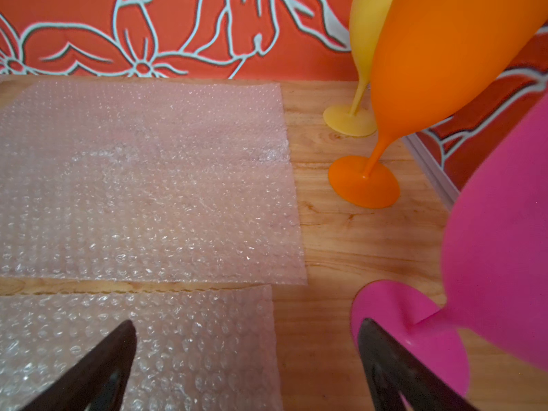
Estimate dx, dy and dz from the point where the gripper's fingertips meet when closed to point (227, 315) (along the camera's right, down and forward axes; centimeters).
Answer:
(-2.4, 2.4, 6.8)

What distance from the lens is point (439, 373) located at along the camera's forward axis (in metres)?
0.163

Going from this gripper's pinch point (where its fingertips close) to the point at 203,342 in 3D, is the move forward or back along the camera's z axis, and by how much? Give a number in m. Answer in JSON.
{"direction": "forward", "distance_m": 0.057}

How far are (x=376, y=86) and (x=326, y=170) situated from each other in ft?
0.322

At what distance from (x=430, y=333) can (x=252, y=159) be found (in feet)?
0.689

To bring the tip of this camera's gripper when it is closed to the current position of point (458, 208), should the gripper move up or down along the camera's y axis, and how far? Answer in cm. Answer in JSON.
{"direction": "up", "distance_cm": 4.8}

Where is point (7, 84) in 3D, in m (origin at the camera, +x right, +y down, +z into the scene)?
(-0.427, -0.180, 0.319)

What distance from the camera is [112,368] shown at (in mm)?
75

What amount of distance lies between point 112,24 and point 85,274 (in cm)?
39.2

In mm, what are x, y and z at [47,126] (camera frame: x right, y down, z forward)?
(-299, -97, 269)

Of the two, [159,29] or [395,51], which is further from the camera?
[159,29]

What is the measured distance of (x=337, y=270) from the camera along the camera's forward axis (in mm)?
200

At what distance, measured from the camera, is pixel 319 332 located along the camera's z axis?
0.168 m

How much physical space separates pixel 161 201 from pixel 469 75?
0.252 meters

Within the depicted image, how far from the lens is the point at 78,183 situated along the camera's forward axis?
219mm

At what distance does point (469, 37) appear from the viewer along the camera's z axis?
14.2 centimetres

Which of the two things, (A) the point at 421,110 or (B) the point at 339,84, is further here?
(B) the point at 339,84

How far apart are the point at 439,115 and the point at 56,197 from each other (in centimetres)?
34.2

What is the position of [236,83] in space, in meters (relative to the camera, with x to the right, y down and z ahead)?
(-0.065, -0.194, 0.383)

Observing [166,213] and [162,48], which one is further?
[162,48]

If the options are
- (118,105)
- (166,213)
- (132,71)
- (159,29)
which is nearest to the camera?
(166,213)

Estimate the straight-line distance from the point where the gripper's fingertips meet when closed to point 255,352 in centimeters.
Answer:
7.0

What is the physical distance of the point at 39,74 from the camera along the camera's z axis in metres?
0.381

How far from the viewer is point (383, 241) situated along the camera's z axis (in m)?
0.224

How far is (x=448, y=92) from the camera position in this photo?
166mm

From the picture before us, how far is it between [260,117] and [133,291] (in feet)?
0.836

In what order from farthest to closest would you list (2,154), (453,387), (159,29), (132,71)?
(132,71) → (159,29) → (2,154) → (453,387)
